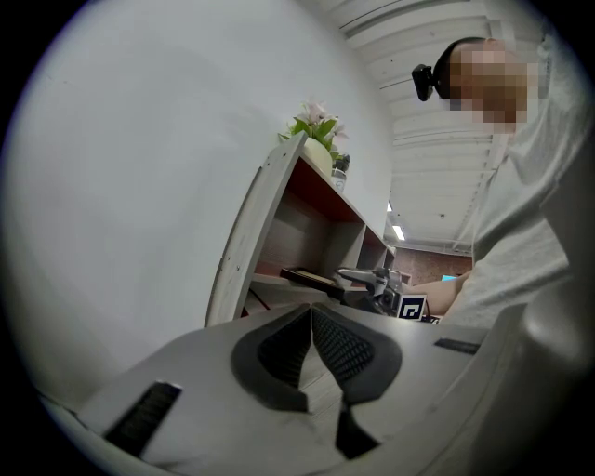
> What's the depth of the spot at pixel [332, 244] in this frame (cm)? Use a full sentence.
Relative to the camera, the spot at pixel [332, 244] sits at a depth of 47.6 centimeters.
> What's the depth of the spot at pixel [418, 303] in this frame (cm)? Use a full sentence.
Relative to the camera, the spot at pixel [418, 303] sits at a depth of 19.1 centimeters.
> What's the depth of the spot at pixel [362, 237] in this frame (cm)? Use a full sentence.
Relative to the camera, the spot at pixel [362, 237] sits at a depth of 41.9 centimeters.
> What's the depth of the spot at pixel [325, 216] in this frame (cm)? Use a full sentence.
Relative to the camera, the spot at pixel [325, 216] sits at a depth of 47.2 centimeters.
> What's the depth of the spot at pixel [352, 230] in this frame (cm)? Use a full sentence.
Relative to the camera, the spot at pixel [352, 230] sits at a depth of 44.2 centimeters.
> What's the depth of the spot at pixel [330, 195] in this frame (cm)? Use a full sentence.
Relative to the camera, the spot at pixel [330, 195] sits at a depth of 33.5 centimeters.
